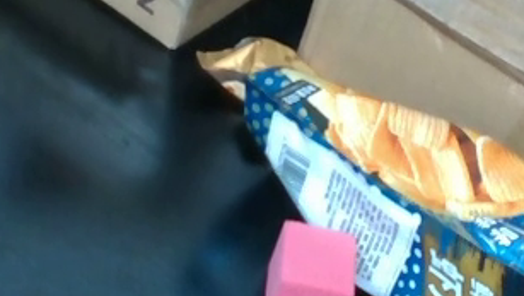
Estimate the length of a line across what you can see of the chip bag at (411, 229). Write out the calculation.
Physical size ≈ 9.6 cm
Edges: (373, 294), (471, 132)
Apparent size = sqrt((471 - 373)^2 + (294 - 132)^2) = 189 px
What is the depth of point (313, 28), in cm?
59.9
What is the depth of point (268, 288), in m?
0.507
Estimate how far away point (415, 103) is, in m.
0.584
